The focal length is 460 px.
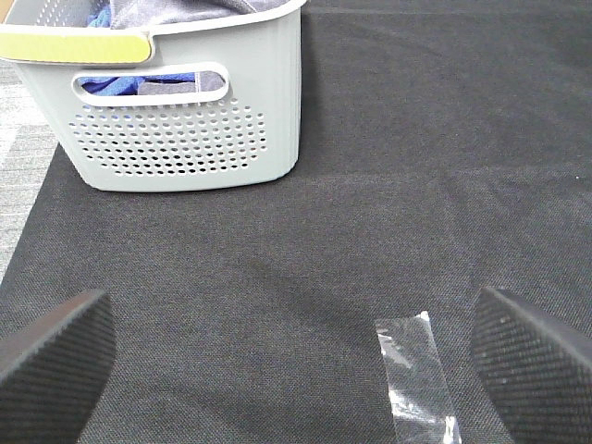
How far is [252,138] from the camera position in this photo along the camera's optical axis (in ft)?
1.371

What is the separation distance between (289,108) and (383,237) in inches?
5.85

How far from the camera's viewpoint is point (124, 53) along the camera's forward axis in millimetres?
325

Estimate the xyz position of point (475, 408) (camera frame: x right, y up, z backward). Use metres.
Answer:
(0.131, -0.149, -0.334)

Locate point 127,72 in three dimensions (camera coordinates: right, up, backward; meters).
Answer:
(-0.124, 0.096, -0.342)

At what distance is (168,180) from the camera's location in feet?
1.481

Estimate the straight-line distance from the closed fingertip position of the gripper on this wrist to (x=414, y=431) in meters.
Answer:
0.257

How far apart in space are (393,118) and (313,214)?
0.558 feet

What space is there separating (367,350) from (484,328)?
0.857 ft

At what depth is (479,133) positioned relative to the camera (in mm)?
516

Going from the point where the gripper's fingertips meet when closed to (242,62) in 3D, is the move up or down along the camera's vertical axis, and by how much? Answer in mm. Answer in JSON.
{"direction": "up", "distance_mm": 138}

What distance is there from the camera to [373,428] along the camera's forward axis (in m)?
0.327

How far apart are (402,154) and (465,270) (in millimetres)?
150

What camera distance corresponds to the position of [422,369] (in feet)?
1.155

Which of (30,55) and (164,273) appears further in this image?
(164,273)

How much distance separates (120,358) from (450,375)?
10.13 inches

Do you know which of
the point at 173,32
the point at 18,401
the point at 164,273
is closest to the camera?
the point at 18,401

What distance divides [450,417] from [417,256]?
13.5 cm

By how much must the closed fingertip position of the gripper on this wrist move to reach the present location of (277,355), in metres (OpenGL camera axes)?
(-0.014, -0.090, -0.242)

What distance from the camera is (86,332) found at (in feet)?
0.343

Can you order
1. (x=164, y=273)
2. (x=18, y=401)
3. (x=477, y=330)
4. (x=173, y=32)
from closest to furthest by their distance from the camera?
(x=18, y=401)
(x=477, y=330)
(x=173, y=32)
(x=164, y=273)

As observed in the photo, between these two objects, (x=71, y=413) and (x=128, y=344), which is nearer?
(x=71, y=413)

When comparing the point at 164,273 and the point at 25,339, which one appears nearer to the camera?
the point at 25,339

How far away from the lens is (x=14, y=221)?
482 mm

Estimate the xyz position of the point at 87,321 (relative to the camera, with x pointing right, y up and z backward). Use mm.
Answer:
(-47, -27, -105)

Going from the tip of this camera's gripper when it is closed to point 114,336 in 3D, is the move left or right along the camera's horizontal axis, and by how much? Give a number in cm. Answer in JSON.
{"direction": "left", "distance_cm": 4.8}

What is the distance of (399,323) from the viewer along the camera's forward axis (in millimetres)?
376
